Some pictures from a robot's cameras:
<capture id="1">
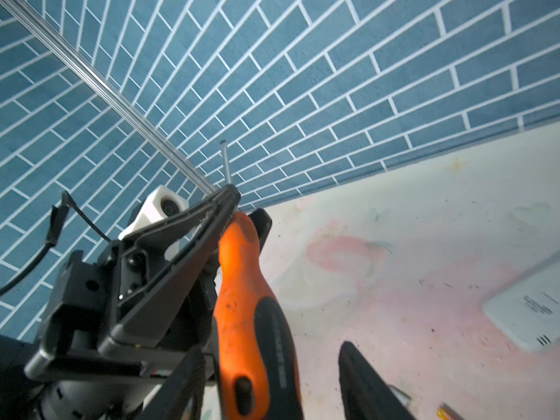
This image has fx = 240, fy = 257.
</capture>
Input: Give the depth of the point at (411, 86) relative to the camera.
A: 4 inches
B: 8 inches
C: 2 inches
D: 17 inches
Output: D
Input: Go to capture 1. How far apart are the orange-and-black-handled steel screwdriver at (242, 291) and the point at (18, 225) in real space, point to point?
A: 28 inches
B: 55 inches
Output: A
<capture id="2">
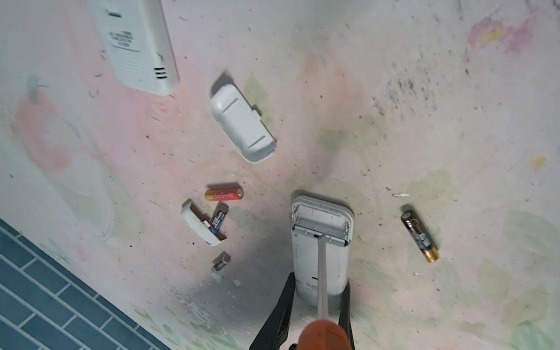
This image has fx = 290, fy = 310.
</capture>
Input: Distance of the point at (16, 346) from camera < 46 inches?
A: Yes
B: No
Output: A
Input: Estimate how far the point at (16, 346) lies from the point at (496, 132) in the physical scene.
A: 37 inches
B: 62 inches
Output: A
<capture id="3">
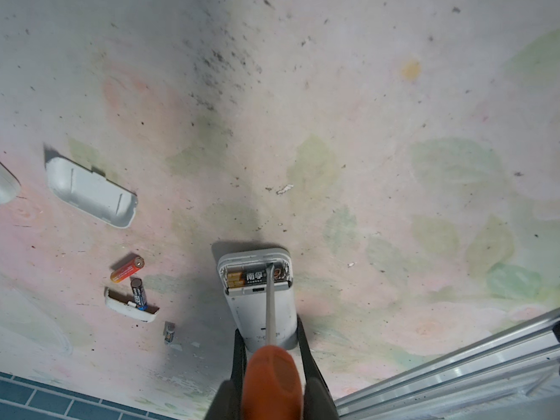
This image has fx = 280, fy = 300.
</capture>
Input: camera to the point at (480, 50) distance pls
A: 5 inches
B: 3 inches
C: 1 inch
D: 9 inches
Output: A
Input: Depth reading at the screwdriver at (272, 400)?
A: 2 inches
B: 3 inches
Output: B
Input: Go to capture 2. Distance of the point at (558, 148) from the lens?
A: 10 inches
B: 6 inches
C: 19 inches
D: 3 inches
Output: B
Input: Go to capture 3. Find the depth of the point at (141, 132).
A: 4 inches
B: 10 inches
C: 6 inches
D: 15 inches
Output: C
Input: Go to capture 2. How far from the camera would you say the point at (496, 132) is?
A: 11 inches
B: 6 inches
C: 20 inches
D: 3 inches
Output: B
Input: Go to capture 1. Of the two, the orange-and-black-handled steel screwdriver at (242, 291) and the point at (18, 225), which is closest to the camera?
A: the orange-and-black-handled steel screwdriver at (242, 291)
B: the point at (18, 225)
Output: A
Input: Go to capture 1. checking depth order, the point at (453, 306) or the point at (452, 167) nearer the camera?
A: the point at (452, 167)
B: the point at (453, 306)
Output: B
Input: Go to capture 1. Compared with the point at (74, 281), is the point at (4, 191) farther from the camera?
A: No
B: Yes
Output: B
